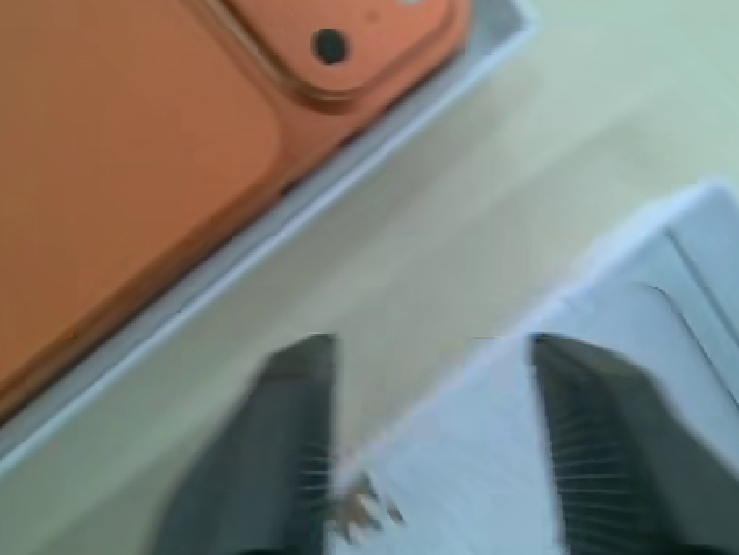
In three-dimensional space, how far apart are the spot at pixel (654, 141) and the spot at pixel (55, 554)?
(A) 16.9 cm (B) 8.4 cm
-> A
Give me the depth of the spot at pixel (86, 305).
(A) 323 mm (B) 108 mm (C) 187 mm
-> B
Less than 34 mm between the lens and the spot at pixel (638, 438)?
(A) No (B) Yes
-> A
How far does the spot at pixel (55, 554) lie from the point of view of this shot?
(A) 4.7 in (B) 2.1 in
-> A
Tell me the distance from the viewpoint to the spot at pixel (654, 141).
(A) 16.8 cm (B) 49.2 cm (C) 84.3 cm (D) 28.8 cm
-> A
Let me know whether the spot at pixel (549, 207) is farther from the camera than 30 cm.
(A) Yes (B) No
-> B
